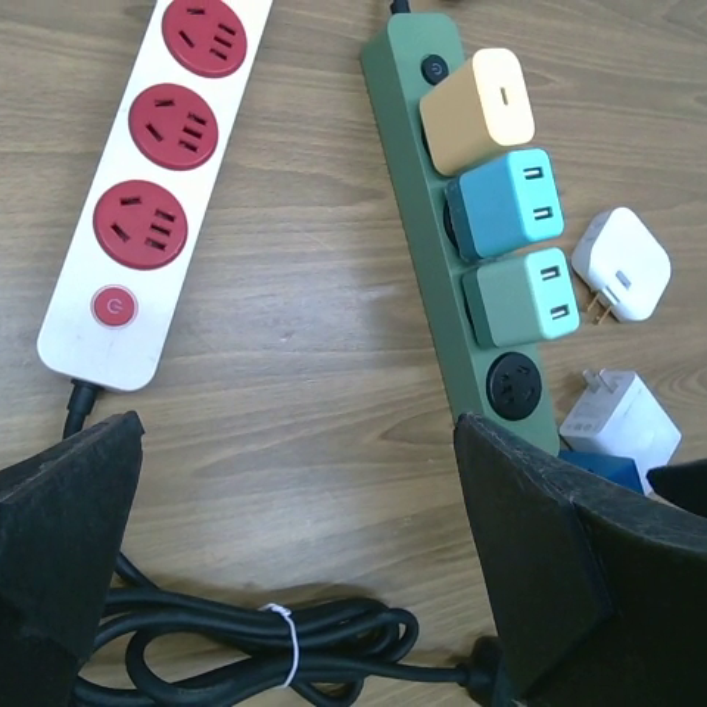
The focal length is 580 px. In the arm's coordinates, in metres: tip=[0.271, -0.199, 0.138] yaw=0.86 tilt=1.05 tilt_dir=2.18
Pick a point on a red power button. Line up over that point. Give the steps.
Red power button: at (115, 305)
Going straight down, the gripper lands at: (196, 425)
Gap right in the image ≈ -0.040 m
Gap up in the image ≈ 0.046 m
Image right, in the arm's axes = (cos(yaw), sin(yaw)) = (cos(0.86), sin(0.86)) = (0.652, 0.758)
Image up, in the arm's axes = (-sin(yaw), cos(yaw)) = (-0.758, 0.652)
Move = gap right * image right + gap up * image up = -0.040 * (0.652, 0.758) + 0.046 * (-0.758, 0.652) = (-0.061, 0.000) m
Target = tip + move = (0.271, -0.199) + (-0.061, 0.000) = (0.210, -0.199) m
Length of the move = sqrt((-0.061)^2 + 0.000^2) = 0.061 m
Lined up to begin with (within 0.02 m)? 0.061 >= 0.02, so no
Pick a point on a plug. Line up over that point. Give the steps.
Plug: at (504, 206)
Going straight down, the gripper lands at: (196, 425)
Gap right in the image ≈ 0.118 m
Gap up in the image ≈ 0.095 m
Image right, in the arm's axes = (cos(yaw), sin(yaw)) = (cos(0.86), sin(0.86)) = (0.652, 0.758)
Image up, in the arm's axes = (-sin(yaw), cos(yaw)) = (-0.758, 0.652)
Move = gap right * image right + gap up * image up = 0.118 * (0.652, 0.758) + 0.095 * (-0.758, 0.652) = (0.005, 0.151) m
Target = tip + move = (0.271, -0.199) + (0.005, 0.151) = (0.276, -0.048) m
Length of the move = sqrt(0.005^2 + 0.151^2) = 0.151 m
Lined up to begin with (within 0.02 m)? 0.151 >= 0.02, so no
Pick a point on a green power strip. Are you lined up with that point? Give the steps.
Green power strip: at (413, 36)
Going straight down, the gripper lands at: (196, 425)
Gap right in the image ≈ 0.098 m
Gap up in the image ≈ 0.196 m
Image right, in the arm's axes = (cos(yaw), sin(yaw)) = (cos(0.86), sin(0.86)) = (0.652, 0.758)
Image up, in the arm's axes = (-sin(yaw), cos(yaw)) = (-0.758, 0.652)
Move = gap right * image right + gap up * image up = 0.098 * (0.652, 0.758) + 0.196 * (-0.758, 0.652) = (-0.085, 0.202) m
Target = tip + move = (0.271, -0.199) + (-0.085, 0.202) = (0.186, 0.003) m
Length of the move = sqrt((-0.085)^2 + 0.202^2) = 0.219 m
Lined up (within 0.02 m)? 0.219 >= 0.02, so no
